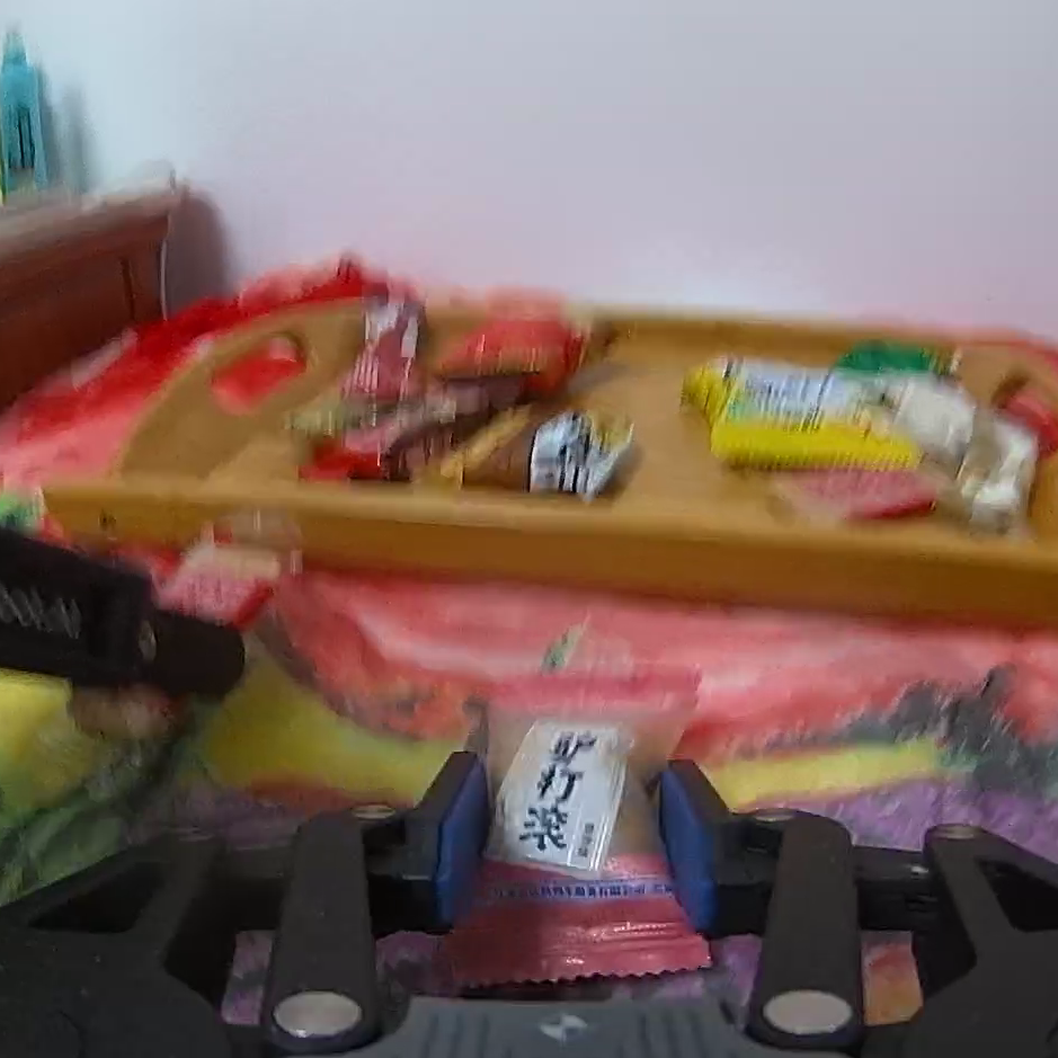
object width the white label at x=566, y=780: 2.0 cm
